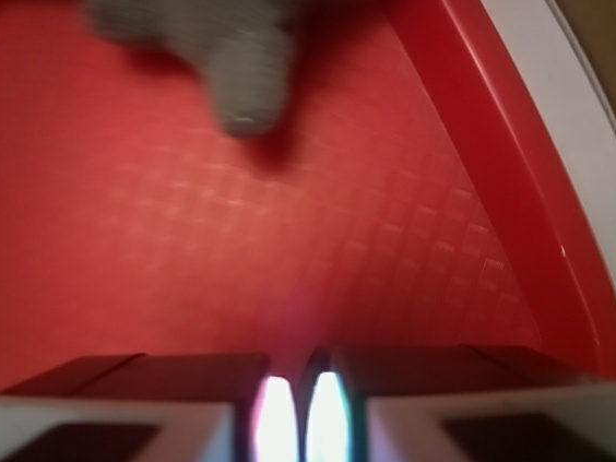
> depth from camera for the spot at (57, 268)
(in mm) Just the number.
93
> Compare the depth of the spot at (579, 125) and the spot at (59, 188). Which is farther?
spot at (579, 125)
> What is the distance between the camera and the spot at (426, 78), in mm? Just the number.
109
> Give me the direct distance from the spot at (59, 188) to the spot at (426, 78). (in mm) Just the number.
110
